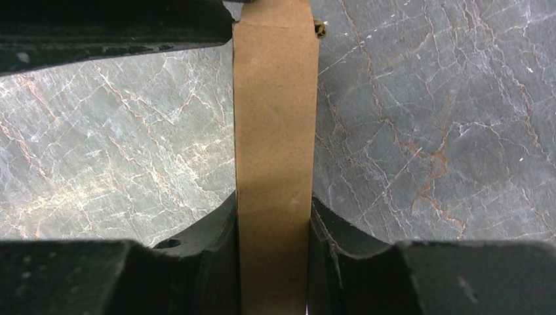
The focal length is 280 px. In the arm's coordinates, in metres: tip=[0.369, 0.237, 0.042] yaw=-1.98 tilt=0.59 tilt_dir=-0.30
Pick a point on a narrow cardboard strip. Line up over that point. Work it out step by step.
Narrow cardboard strip: pixel (275, 37)
Going straight down, the gripper lands at: (273, 190)
Offset right in the image ≈ 0.005 m
Offset up in the image ≈ 0.069 m
Image right, in the arm's axes = (cos(yaw), sin(yaw)) = (cos(-1.98), sin(-1.98)) = (-0.398, -0.917)
Image up, in the arm's axes = (-sin(yaw), cos(yaw)) = (0.917, -0.398)
Move = offset right × image right + offset up × image up = 0.005 × (-0.398, -0.917) + 0.069 × (0.917, -0.398) = (0.061, -0.032) m
Goal = tip + move = (0.369, 0.237) + (0.061, -0.032) = (0.430, 0.205) m
Distance to move = √(0.061² + (-0.032)²) = 0.069 m
Lined up before moving (within 0.02 m)? 0.069 ≥ 0.02, so no
